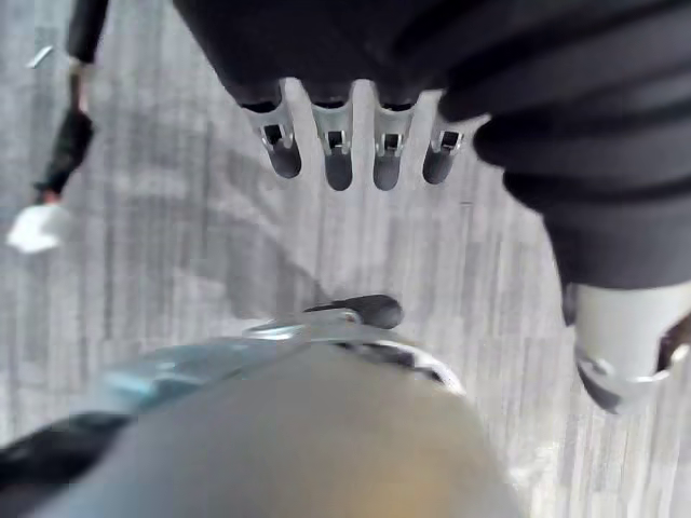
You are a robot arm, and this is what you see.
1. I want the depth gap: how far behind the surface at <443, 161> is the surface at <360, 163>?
About 37.2 cm.
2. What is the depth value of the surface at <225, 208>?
About 53.5 cm.
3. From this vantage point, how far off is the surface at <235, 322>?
About 54.3 cm.
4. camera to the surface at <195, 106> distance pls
About 52.1 cm.
